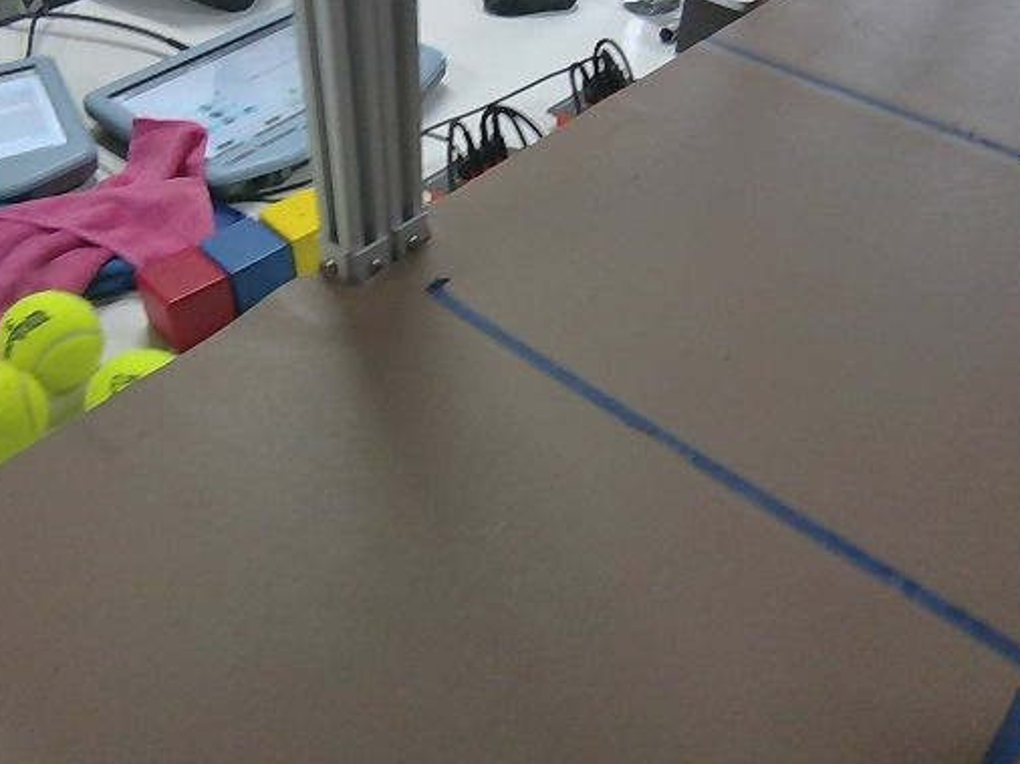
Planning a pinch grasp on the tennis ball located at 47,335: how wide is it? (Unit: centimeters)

6.6 cm

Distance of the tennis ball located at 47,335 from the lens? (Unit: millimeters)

608 mm

